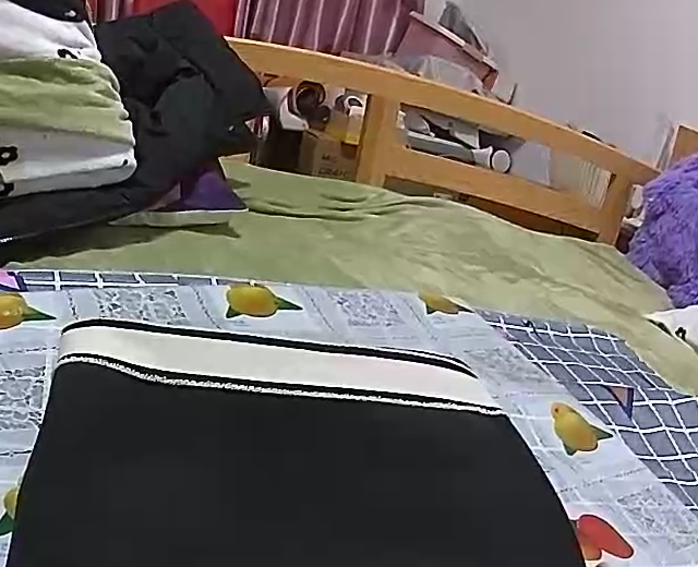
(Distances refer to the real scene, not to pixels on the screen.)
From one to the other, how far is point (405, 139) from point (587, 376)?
139.8 centimetres

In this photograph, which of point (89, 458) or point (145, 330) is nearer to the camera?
point (89, 458)

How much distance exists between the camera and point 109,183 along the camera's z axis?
748mm

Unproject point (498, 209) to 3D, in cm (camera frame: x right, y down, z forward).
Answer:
(33.9, -17.7, 148.8)

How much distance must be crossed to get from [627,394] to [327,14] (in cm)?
218.4

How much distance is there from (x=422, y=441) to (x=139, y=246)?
1.583 feet

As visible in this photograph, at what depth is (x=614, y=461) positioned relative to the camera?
603 millimetres

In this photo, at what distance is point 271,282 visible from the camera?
717 mm

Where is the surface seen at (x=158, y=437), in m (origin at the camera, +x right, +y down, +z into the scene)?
(-0.108, 0.087, 0.363)

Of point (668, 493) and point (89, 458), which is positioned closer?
point (89, 458)

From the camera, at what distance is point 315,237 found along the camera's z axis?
0.974 m

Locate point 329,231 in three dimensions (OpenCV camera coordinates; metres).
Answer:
(-0.026, -0.078, 1.019)

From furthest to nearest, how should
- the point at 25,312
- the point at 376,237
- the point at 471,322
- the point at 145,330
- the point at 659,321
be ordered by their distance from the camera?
the point at 659,321
the point at 376,237
the point at 471,322
the point at 25,312
the point at 145,330

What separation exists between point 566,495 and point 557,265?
2.718 feet

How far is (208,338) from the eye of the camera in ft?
1.462

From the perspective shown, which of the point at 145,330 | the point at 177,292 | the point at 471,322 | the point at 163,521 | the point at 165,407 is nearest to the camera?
the point at 163,521

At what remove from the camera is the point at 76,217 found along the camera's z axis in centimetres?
71.2

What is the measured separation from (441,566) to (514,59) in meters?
2.375

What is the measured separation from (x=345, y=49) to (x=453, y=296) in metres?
1.990

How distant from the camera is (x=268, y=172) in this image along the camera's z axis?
48.45 inches

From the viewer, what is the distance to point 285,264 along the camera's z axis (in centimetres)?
83.4

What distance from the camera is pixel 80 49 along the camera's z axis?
0.724 m

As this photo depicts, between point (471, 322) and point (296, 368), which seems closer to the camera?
point (296, 368)
